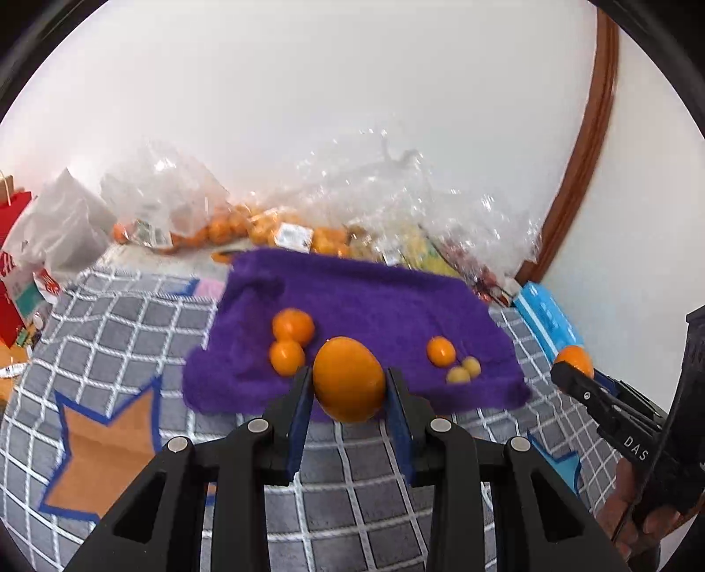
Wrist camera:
the smooth orange seen at x=347, y=378 distance to camera:
10 centimeters
nearer item, the purple towel seen at x=375, y=299 vs point x=524, y=238:
The purple towel seen at x=375, y=299
larger camera distance point x=152, y=164 or point x=272, y=494:
Point x=152, y=164
